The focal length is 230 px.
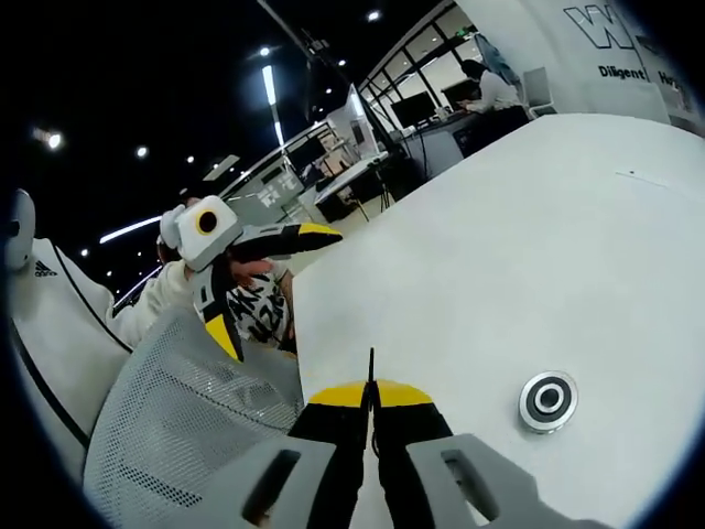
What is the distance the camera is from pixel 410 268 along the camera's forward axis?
31.8 centimetres

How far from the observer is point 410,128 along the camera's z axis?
241.5 centimetres

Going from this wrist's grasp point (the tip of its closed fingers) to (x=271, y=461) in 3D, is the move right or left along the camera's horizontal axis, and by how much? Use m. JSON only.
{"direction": "left", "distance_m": 0.029}

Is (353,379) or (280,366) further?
(280,366)

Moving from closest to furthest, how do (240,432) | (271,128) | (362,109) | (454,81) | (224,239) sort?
(240,432) < (224,239) < (362,109) < (454,81) < (271,128)

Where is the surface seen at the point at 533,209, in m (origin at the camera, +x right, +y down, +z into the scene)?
(0.237, -0.085, 0.254)

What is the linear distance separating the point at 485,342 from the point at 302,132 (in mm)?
6180

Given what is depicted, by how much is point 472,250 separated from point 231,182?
20.584ft

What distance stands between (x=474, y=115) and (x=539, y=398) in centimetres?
217.4

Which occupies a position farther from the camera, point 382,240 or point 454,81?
point 454,81

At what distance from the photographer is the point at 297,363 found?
0.296 m

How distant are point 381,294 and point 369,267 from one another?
0.087 metres

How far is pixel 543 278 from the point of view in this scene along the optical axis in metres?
0.176

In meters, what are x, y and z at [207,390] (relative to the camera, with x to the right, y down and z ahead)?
(-0.161, 0.124, 0.179)

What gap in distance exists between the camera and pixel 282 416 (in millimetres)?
211

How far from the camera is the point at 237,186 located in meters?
4.986

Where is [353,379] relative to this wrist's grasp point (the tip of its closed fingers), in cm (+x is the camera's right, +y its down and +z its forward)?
(-1.4, 4.8, 9.2)

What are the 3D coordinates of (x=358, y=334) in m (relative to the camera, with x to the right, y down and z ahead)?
(-0.006, 0.075, 0.269)

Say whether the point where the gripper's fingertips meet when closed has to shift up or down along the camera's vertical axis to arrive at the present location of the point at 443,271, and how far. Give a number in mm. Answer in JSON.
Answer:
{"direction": "up", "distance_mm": 61}

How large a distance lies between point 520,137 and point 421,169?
203.2cm

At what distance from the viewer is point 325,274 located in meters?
0.457

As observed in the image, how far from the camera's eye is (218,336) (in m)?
0.156

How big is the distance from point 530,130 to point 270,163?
5689 mm

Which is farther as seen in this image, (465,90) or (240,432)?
(465,90)

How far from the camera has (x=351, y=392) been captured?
8.6 centimetres

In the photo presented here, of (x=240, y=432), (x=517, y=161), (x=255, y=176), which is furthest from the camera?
(x=255, y=176)

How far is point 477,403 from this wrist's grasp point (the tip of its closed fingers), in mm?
86
